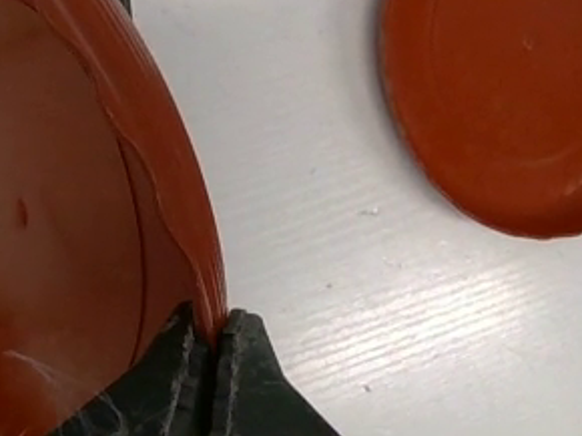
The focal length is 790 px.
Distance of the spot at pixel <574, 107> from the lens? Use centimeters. 37.1cm
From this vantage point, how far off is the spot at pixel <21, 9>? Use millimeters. 165mm
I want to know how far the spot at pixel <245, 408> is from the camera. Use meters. 0.093m
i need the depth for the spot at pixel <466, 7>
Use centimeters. 34.1cm
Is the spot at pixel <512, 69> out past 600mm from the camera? No
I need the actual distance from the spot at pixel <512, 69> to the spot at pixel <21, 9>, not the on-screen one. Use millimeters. 246mm
